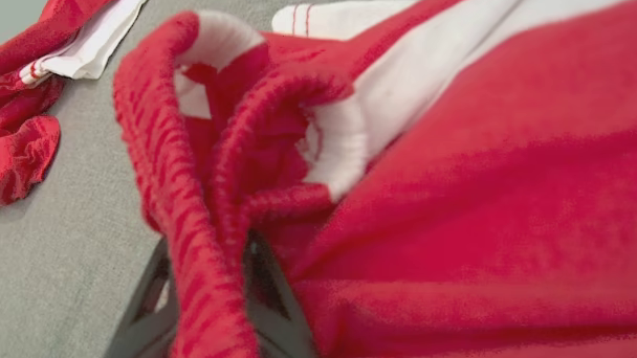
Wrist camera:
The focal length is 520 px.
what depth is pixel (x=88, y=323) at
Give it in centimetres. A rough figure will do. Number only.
23
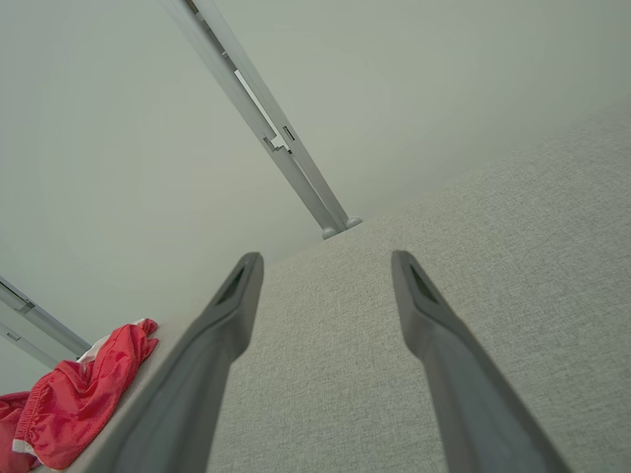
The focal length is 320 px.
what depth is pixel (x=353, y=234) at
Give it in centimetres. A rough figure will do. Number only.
46
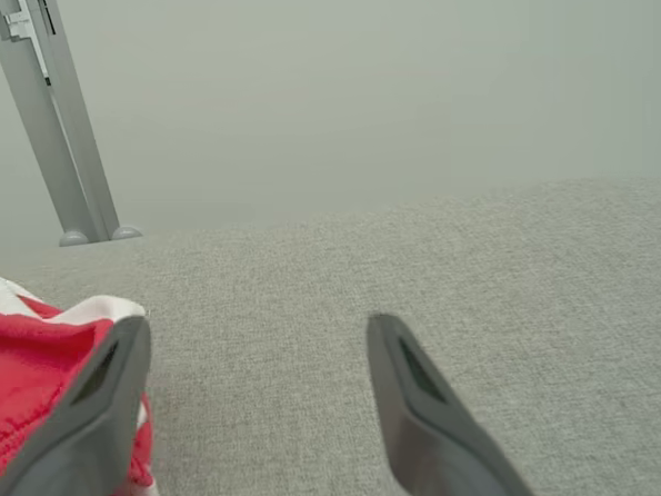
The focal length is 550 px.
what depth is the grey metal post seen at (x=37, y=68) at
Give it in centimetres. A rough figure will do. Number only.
56
